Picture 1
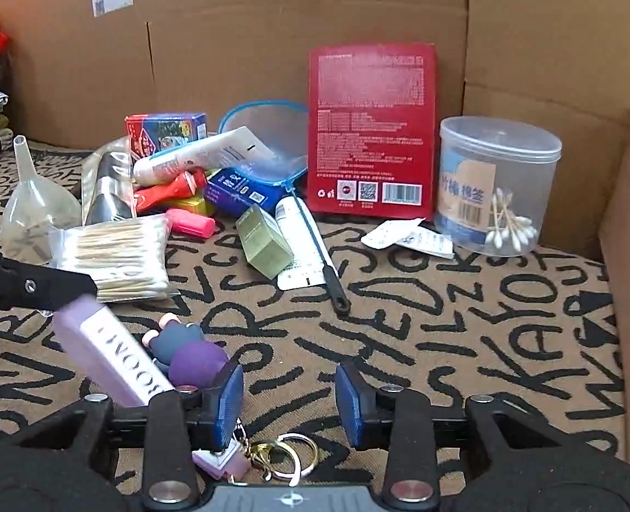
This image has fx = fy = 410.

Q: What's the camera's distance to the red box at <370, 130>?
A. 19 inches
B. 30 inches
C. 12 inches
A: C
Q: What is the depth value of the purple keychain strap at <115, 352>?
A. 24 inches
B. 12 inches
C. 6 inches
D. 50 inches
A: C
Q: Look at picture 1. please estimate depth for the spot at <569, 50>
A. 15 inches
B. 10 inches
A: B
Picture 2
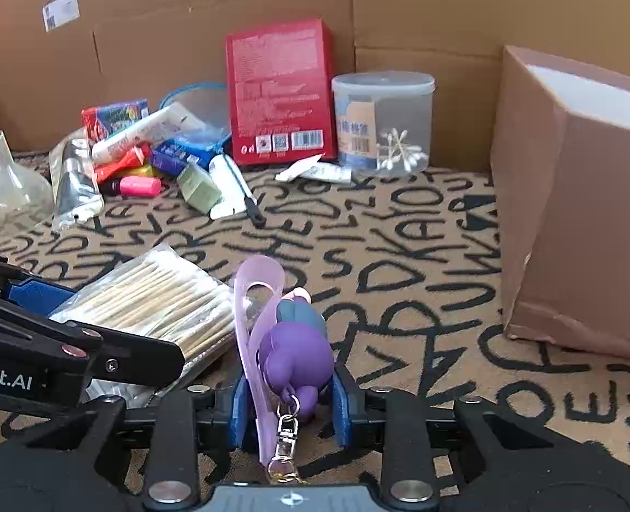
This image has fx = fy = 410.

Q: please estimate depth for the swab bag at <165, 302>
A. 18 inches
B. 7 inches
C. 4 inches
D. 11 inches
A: B
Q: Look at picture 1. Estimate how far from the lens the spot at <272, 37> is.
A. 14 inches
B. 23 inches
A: A
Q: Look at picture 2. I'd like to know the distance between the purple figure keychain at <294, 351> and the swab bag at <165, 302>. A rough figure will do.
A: 3 inches
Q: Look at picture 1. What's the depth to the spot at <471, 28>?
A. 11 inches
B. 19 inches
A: A
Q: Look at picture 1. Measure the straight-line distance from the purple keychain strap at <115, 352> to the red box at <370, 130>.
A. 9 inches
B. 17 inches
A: A
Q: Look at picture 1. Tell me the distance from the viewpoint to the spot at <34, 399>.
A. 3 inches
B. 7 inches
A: B
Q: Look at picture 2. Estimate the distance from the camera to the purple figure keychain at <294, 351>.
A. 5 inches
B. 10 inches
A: A
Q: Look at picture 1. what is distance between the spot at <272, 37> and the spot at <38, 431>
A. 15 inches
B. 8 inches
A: A
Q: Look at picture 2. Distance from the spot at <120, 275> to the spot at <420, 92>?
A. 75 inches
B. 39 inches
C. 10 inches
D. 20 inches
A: C
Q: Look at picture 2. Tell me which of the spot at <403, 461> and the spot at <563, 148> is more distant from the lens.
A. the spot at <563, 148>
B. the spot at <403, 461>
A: A
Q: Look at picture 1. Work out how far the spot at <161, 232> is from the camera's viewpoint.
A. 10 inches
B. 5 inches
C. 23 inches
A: A
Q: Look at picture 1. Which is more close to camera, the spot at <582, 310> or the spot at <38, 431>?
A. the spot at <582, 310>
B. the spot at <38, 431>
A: B
